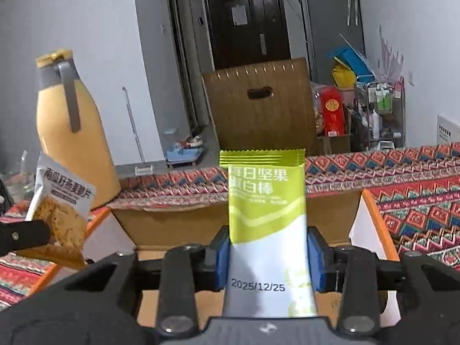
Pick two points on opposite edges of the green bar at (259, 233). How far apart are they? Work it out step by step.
Actual size ≈ 3.1 cm
Endpoints: (229, 234), (306, 233)
Apparent size = √((306 - 229)² + (234 - 233)²) = 77 px
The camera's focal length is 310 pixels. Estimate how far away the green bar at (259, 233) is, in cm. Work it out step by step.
Distance = focal length × actual size / apparent size = 310 × 3.1 / 77 = 12.5 cm
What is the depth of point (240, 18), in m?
4.295
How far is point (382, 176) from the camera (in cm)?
49.6
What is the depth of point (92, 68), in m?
2.465
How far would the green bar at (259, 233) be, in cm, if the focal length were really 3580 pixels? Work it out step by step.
Distance = focal length × actual size / apparent size = 3580 × 3.1 / 77 = 144.1 cm
